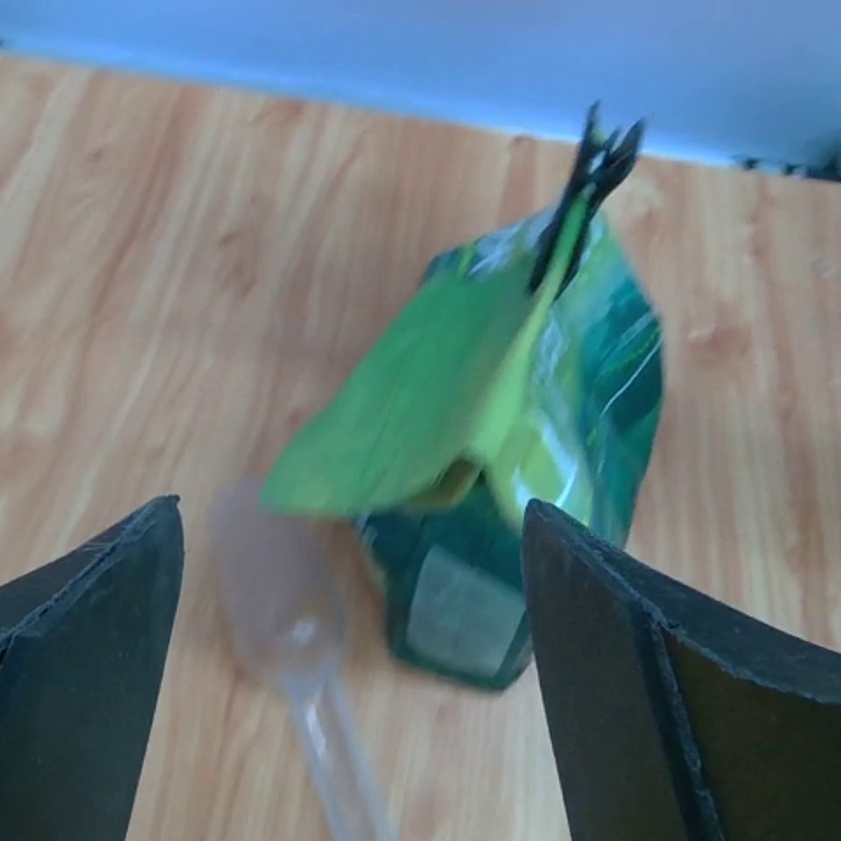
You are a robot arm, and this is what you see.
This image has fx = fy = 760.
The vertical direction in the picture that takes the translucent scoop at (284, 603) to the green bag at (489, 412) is up.
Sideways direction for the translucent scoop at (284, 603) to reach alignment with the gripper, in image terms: right.
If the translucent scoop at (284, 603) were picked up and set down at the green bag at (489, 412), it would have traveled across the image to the right.
